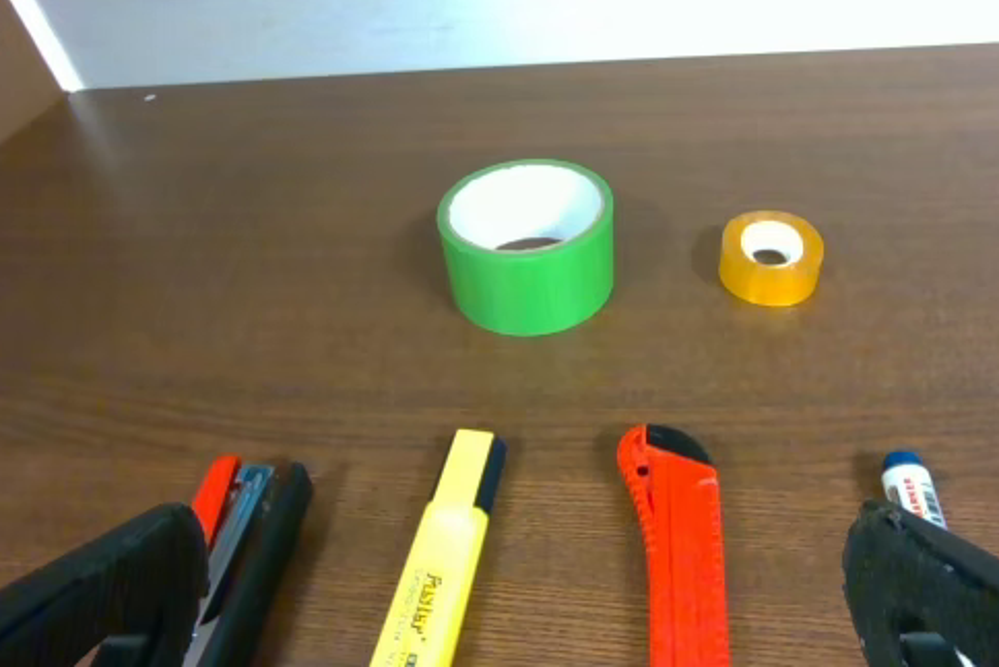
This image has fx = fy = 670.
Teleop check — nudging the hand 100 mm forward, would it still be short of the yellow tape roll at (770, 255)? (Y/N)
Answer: Y
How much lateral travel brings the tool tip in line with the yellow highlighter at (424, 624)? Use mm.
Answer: left: 34
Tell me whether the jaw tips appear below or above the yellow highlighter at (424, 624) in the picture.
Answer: above
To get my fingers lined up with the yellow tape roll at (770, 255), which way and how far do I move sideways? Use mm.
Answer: right: 129
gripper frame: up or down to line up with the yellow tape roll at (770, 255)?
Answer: down
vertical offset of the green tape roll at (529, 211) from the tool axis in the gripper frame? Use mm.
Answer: down: 53
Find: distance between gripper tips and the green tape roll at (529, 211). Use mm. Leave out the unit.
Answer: 301
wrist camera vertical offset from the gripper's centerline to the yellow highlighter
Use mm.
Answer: down: 122
